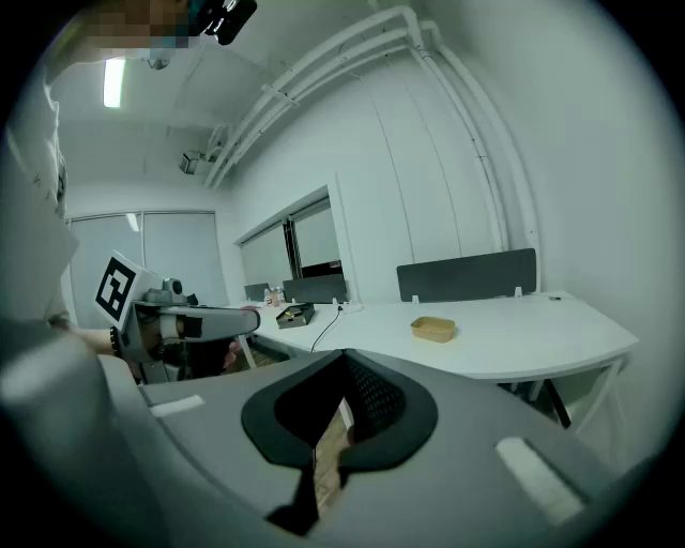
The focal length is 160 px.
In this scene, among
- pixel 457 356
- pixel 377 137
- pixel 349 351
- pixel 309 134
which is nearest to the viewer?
pixel 349 351

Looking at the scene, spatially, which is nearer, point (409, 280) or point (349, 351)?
point (349, 351)

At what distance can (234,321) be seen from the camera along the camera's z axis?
14.1cm

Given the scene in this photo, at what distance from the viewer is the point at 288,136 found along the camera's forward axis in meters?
1.510

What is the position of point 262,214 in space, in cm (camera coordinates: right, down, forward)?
(-106.1, -74.5, 191.5)

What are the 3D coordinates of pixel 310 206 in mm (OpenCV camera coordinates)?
(-356, -704, 1642)

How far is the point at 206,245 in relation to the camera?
216.7 centimetres

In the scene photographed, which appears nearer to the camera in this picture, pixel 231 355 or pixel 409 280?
pixel 231 355

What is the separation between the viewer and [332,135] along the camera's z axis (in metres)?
1.211

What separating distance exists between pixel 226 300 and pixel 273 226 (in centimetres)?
153.7

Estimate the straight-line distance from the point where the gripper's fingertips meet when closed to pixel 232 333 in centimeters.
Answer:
10.9

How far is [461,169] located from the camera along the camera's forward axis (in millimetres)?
772

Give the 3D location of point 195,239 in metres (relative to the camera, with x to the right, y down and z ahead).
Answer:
(-2.393, -0.522, 2.032)

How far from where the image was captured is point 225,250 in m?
2.412

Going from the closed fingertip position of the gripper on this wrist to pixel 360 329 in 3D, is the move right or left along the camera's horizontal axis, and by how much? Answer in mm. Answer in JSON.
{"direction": "right", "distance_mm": 88}

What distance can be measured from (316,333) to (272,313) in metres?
0.772

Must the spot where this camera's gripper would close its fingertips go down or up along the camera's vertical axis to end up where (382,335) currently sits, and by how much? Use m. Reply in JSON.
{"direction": "down", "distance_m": 0.229}

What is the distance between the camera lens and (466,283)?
0.774 meters

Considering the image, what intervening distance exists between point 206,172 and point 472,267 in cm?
371.5

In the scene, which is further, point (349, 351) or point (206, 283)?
point (206, 283)

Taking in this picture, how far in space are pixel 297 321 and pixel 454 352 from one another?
0.836 m

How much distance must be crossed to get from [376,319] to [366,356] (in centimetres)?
81.1

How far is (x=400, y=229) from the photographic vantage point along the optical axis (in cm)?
105.0

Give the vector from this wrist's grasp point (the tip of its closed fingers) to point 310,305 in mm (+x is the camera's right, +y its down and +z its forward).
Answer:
(-237, 197, 1054)

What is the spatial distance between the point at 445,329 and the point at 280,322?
35.53 inches

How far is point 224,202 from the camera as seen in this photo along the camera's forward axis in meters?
2.410

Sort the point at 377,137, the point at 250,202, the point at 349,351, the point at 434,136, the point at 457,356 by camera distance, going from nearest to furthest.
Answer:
1. the point at 349,351
2. the point at 457,356
3. the point at 434,136
4. the point at 377,137
5. the point at 250,202
